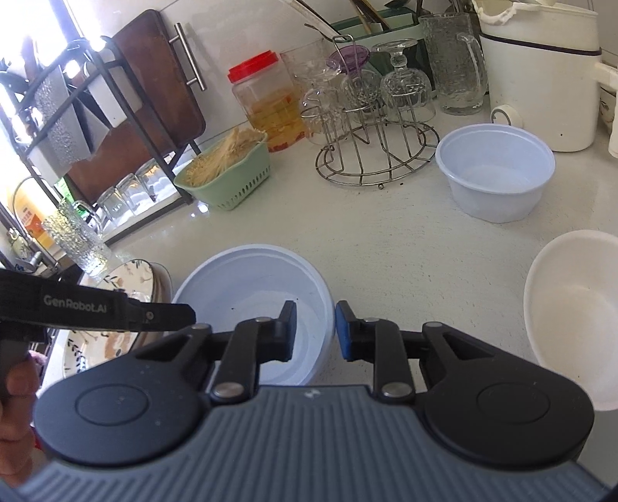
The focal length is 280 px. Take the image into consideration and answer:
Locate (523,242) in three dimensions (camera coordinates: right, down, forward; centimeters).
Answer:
(17.6, 0.6, 19.1)

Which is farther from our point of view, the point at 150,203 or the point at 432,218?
the point at 150,203

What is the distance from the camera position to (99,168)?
0.47 metres

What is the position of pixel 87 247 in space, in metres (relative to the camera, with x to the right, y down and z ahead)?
(-0.430, 0.022, 0.421)

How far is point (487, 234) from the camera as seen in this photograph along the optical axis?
0.21 meters

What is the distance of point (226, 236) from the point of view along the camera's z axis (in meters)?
0.35

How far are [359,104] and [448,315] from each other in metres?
0.28

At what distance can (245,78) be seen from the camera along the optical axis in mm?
402

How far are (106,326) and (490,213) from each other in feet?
0.89

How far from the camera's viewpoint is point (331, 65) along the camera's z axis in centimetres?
30.5

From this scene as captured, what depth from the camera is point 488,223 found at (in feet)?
0.72

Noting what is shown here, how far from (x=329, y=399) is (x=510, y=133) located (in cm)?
30.2

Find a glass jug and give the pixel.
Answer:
(455, 65)

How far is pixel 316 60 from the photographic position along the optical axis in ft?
1.23

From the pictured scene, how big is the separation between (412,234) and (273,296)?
13.4 cm

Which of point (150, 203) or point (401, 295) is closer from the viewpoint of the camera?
point (401, 295)

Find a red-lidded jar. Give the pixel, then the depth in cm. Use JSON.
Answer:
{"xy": [266, 104], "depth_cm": 43.3}

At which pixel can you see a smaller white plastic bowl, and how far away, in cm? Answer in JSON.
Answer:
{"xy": [494, 173], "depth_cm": 25.3}

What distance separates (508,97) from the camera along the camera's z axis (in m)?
0.24

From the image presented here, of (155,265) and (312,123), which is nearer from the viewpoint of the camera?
(155,265)
